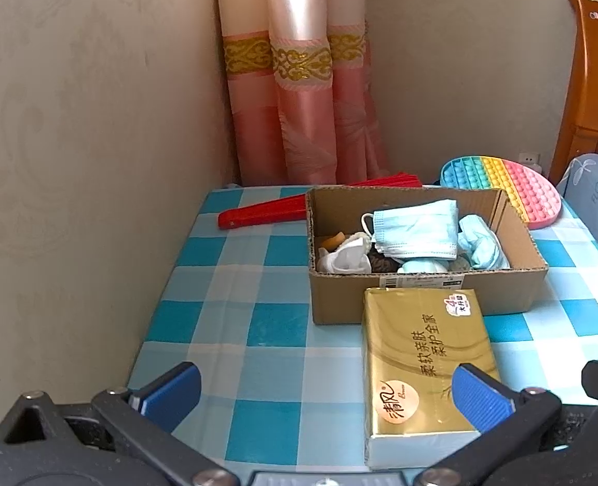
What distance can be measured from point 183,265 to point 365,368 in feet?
0.862

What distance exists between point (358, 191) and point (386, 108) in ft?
2.740

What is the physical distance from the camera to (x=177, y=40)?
1.397ft

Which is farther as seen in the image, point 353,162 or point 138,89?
point 353,162

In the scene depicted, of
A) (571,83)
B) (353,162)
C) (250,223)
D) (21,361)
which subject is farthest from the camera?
(571,83)

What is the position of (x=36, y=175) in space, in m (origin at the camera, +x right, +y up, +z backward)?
(-0.177, 0.049, -0.213)

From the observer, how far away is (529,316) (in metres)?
0.341

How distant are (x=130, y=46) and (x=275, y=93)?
0.333 metres

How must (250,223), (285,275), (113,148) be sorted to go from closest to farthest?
(113,148), (285,275), (250,223)

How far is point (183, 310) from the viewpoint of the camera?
38.7 centimetres

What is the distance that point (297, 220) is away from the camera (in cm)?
50.1

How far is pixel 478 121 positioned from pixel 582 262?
2.852 ft

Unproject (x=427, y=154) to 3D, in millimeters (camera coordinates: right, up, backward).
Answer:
(425, 302, -1219)

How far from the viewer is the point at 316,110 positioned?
56.5 cm

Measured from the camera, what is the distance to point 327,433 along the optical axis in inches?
10.63

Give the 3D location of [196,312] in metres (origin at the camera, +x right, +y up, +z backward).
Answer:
(-0.106, -0.070, -0.384)

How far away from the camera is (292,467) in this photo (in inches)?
9.82

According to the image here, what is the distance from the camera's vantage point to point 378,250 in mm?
387

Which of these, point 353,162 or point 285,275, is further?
point 353,162

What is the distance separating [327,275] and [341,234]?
122 mm

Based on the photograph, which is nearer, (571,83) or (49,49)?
(49,49)

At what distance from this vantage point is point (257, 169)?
2.324 feet

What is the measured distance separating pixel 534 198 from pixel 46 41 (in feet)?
2.008
